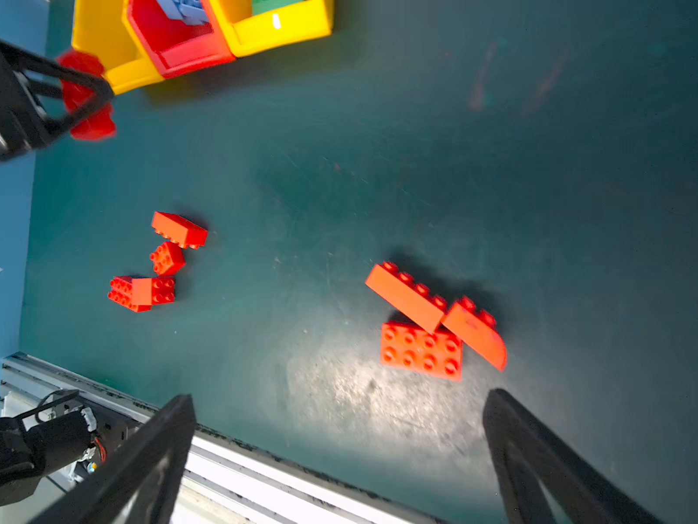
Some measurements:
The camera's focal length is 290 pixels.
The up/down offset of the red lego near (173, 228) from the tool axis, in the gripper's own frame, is 5.4 centimeters down.
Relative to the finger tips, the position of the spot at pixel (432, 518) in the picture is lower.
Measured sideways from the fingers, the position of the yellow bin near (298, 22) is 2.3 centimeters left.
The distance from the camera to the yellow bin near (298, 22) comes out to 29.1 centimeters.
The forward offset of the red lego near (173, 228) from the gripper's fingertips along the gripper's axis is 26.3 centimeters.
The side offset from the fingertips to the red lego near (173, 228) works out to 17.8 centimeters left.
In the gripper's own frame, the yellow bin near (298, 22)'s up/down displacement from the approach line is 13.9 centimeters up.
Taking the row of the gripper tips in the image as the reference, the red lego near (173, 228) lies above it.
